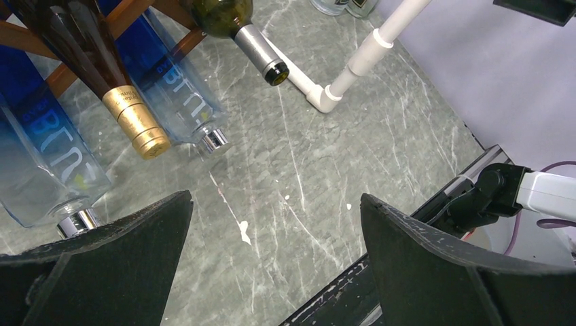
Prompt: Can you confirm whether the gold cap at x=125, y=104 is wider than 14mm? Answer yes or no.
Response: yes

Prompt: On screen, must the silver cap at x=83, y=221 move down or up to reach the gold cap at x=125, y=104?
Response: up

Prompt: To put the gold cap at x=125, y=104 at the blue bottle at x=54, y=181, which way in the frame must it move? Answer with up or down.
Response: down

